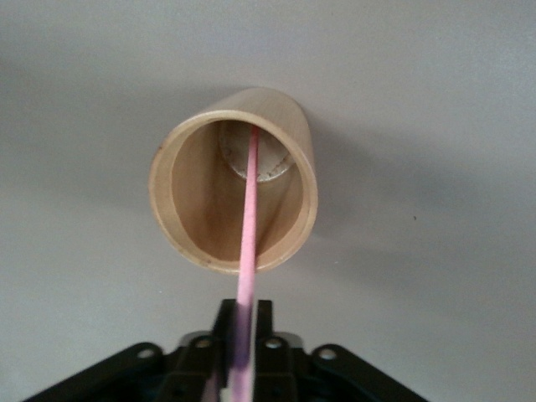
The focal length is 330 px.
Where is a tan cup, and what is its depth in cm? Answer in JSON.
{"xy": [196, 179], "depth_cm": 19.9}
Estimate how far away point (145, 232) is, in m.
0.310
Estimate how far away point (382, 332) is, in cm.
34.1
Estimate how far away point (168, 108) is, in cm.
25.9
